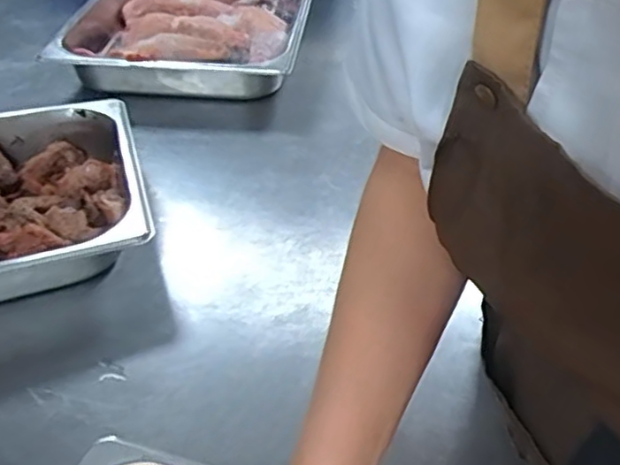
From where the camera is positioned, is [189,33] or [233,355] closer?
[233,355]

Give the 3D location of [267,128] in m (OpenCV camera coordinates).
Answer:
(-0.054, -0.141, 0.869)

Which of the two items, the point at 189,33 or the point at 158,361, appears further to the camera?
the point at 189,33

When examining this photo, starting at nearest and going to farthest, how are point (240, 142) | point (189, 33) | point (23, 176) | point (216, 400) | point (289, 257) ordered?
point (216, 400) < point (289, 257) < point (23, 176) < point (240, 142) < point (189, 33)

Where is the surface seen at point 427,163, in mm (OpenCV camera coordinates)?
(60, -35, 315)

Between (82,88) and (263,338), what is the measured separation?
0.520 metres

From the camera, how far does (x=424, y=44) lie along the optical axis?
26.2 centimetres

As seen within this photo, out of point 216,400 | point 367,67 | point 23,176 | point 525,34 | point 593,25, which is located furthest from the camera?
point 23,176

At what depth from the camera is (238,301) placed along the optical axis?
2.033 ft

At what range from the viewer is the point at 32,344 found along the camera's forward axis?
608 millimetres

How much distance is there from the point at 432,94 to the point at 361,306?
0.452 ft

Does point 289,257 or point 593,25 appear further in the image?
point 289,257

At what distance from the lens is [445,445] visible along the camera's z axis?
499 mm

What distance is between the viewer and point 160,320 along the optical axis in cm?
60.2

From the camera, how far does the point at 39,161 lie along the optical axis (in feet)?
2.405

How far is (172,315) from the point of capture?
606 mm

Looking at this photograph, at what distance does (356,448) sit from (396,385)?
4.0 cm

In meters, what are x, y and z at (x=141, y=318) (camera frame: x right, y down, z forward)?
(-0.144, 0.074, 0.604)

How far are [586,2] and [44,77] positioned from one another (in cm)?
86.4

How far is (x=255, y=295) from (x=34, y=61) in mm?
554

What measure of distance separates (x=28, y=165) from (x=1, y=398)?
0.885ft

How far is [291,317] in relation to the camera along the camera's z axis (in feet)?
1.977

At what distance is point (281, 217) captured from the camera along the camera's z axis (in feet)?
2.326
